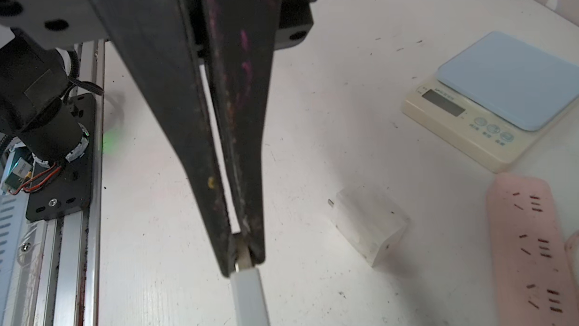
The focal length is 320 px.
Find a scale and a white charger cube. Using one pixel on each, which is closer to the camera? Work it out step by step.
Scale: pixel (496, 97), depth ≈ 36.0 cm
White charger cube: pixel (371, 220), depth ≈ 26.9 cm
Depths: 26.9 < 36.0
Closer: white charger cube
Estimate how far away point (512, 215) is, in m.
0.284
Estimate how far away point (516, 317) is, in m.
0.238
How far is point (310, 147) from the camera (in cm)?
39.1
